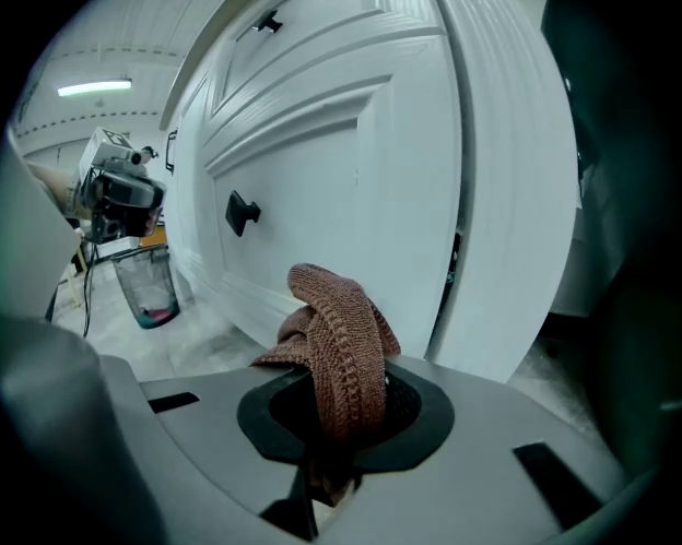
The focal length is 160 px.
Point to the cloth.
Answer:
(338, 339)

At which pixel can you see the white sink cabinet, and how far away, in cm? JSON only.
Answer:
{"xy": [352, 155], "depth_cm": 7.4}

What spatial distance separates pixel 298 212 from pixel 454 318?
0.359ft

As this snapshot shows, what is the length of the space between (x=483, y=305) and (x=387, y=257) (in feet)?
0.168

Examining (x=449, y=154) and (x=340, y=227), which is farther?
(x=340, y=227)

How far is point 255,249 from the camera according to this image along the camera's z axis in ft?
0.477

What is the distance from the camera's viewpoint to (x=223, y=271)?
20.3cm

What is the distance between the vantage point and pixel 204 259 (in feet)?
0.780

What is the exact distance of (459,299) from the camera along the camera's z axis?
6.5 centimetres

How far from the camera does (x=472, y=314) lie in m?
0.063

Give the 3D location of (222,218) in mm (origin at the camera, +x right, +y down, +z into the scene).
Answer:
(-139, -61, 164)

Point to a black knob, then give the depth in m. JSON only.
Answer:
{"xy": [243, 213], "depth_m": 0.116}

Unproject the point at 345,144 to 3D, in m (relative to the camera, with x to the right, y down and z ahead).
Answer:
(0.002, -0.067, 0.073)

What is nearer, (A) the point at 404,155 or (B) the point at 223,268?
(A) the point at 404,155

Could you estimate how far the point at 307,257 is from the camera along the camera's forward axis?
11.1 centimetres

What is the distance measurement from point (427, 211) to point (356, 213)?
0.114 ft

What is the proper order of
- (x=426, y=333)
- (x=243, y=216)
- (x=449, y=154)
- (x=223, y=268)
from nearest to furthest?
(x=449, y=154), (x=426, y=333), (x=243, y=216), (x=223, y=268)

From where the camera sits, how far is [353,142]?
0.071 meters

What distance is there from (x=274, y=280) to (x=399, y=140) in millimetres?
136

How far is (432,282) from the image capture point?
0.229 feet
